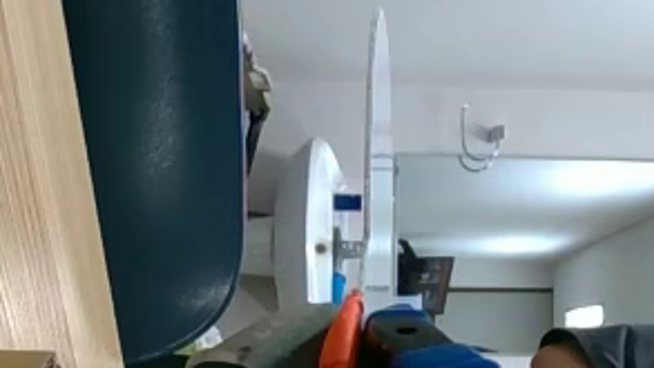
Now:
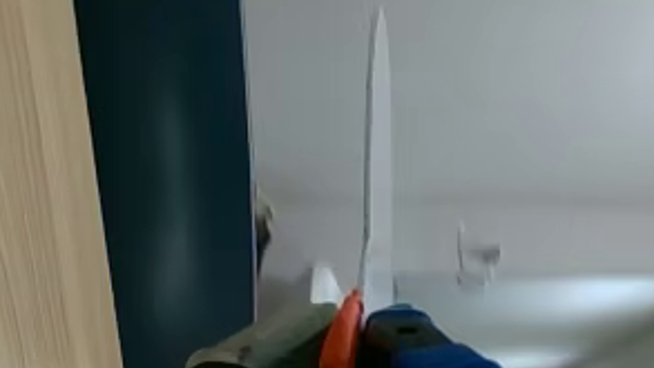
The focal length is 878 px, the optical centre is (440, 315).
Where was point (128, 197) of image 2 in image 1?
[102, 60]
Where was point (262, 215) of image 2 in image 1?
[257, 88]
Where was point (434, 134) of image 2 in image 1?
[438, 5]
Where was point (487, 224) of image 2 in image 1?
[491, 103]
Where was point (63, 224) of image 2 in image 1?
[28, 87]
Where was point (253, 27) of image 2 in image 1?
out of view
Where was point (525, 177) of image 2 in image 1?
[532, 53]
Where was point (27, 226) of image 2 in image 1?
out of view
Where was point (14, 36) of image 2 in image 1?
out of view
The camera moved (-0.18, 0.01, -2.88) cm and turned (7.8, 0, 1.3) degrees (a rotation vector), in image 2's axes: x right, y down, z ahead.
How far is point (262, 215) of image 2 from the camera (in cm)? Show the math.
Same point in image 1: (257, 88)
Lens distortion: small
With the camera's turn undone = (257, 88) rotated by (-7.8, 0, -1.3) degrees = (258, 216)
Disparity in x = 258 - 262 = -4 px, too small to triangulate
Depth by eye ≈ 247.2 cm
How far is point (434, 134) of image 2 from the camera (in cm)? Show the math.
Same point in image 1: (438, 5)
Lens distortion: small
With the camera's turn undone = (438, 5) rotated by (-7.8, 0, -1.3) degrees = (433, 134)
Disparity in x = 433 - 434 = -1 px, too small to triangulate
Depth by eye ≈ 221.4 cm
